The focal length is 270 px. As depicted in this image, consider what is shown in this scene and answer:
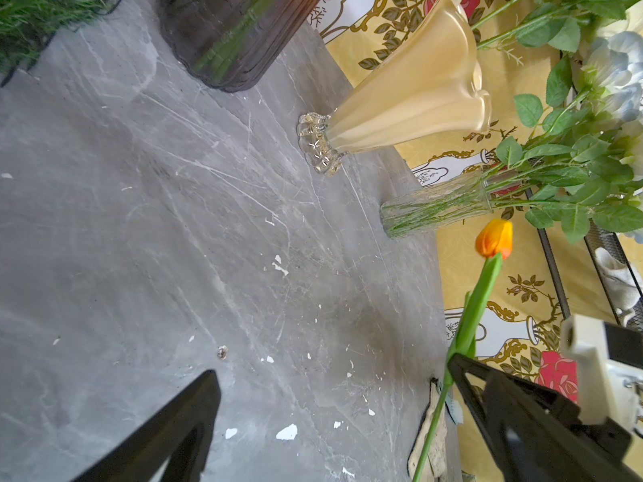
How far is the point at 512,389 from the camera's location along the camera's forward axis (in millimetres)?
75

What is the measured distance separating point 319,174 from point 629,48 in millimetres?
387

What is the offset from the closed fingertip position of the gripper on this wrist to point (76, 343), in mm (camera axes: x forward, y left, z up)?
(77, 151, -7)

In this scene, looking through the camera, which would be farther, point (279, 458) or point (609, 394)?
point (279, 458)

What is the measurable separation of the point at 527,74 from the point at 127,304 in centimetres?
77.8

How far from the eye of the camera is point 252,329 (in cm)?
26.1

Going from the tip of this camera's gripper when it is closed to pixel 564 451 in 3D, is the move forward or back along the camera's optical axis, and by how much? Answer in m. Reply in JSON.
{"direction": "back", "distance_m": 0.041}

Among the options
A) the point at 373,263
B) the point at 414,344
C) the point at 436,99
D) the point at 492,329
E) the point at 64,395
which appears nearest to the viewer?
the point at 64,395

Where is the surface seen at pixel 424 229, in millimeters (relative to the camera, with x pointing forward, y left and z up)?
(512, -204, 21)

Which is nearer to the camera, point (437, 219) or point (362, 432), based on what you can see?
point (362, 432)

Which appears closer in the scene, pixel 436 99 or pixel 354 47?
pixel 436 99

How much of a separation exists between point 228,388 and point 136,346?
7.7 cm

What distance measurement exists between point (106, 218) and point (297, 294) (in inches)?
7.13

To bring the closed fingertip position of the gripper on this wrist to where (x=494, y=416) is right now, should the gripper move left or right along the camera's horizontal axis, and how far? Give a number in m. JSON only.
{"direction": "right", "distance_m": 0.046}

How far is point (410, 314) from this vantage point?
546mm

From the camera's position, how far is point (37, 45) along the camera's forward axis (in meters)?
0.18

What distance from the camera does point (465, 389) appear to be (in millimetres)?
217

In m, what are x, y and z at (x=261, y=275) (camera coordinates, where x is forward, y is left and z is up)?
(0.282, 0.059, -0.032)

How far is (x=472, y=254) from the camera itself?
2.647 ft

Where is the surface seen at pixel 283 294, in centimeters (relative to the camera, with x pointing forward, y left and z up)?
(29.8, 3.9, -5.3)

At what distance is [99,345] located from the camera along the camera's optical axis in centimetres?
18.0

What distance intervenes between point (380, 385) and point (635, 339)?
0.973 ft

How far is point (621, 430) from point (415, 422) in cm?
36.3

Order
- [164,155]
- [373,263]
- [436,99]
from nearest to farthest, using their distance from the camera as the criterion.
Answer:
[164,155] → [436,99] → [373,263]

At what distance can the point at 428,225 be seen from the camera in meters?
0.50

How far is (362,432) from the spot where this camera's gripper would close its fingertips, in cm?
31.6

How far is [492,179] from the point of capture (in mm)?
428
